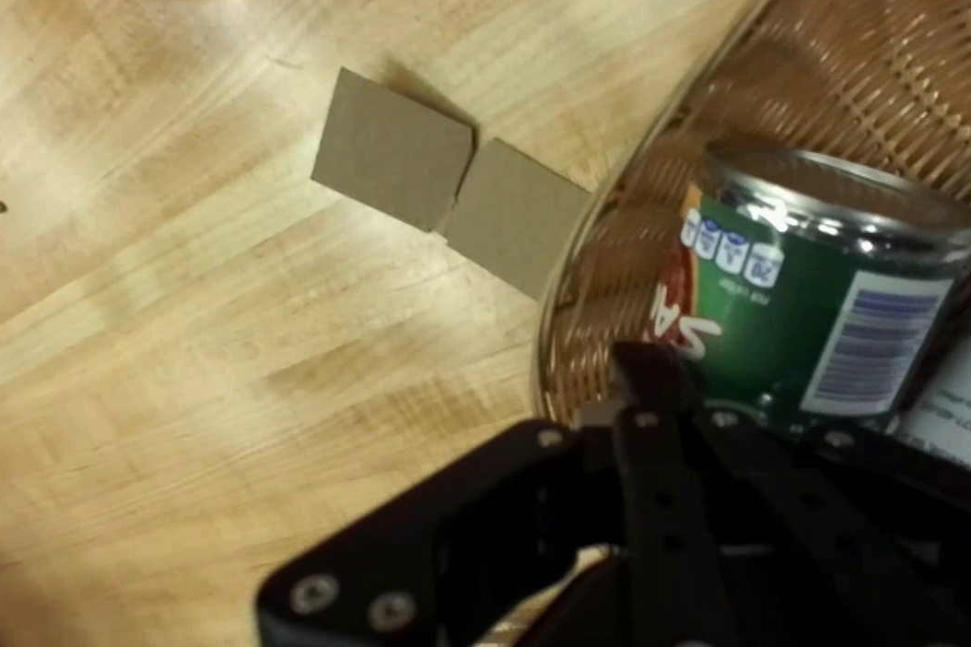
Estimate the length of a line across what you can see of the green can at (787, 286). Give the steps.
Physical span ≈ 6.0 cm
Edge pixels: (681, 247), (930, 338)
Span in the image = sqrt((930 - 681)^2 + (338 - 247)^2) = 265 px
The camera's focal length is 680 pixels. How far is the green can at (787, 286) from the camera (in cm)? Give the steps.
Distance = focal length * physical span / span in the image = 680 * 6.0 / 265 = 15.4 cm
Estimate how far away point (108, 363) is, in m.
0.338
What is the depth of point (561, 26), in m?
0.210
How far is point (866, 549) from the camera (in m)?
0.086
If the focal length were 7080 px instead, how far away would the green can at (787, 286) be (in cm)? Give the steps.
Distance = focal length * physical span / span in the image = 7080 * 6.0 / 265 = 160.3 cm
